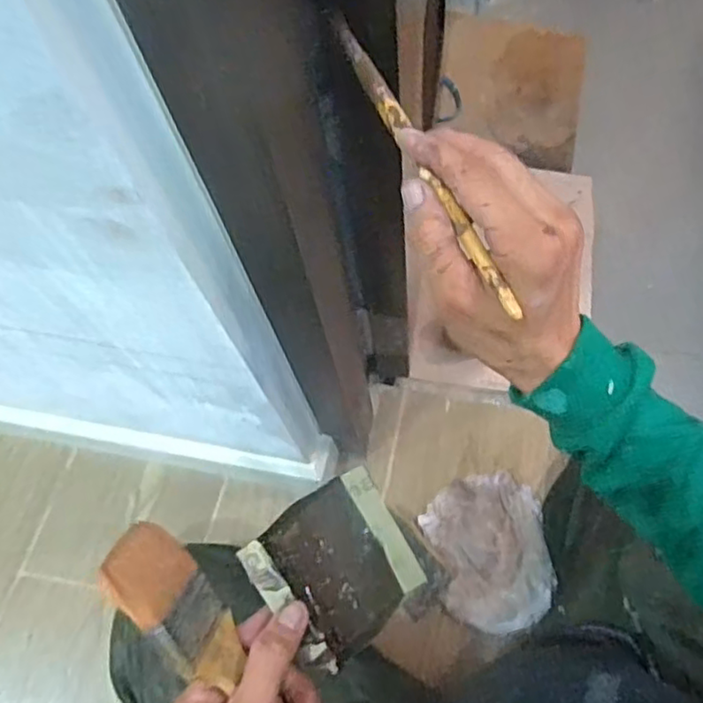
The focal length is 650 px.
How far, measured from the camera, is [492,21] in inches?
45.46

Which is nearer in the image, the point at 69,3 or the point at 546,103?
the point at 69,3

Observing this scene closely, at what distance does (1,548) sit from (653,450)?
824 millimetres

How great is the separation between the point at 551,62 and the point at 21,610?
3.733 ft

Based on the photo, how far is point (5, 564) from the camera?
87.6cm

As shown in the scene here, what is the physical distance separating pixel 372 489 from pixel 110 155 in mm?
240

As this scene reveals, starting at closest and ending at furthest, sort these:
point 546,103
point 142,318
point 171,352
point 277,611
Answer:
1. point 277,611
2. point 142,318
3. point 171,352
4. point 546,103

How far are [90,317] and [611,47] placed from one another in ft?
3.449

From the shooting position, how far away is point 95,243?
1.243ft

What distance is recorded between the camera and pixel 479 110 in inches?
43.04

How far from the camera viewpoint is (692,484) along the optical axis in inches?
12.18

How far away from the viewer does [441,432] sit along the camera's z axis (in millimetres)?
867

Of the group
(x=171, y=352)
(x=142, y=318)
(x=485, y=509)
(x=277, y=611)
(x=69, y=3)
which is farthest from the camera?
(x=485, y=509)

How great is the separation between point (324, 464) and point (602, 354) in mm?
518

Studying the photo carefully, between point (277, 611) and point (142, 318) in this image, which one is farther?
point (142, 318)

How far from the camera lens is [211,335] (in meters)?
0.463

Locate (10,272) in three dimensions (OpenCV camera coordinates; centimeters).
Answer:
(-21.2, -5.3, 44.6)

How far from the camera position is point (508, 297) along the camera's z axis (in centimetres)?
28.2

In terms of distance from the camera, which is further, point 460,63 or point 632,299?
point 460,63

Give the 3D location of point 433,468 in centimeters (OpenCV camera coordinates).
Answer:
(11.2, 14.9, 85.1)

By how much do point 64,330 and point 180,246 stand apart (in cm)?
20.3

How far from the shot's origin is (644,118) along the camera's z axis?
3.588 feet

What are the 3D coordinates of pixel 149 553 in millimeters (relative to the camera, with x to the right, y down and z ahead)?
(-100, 102, 363)
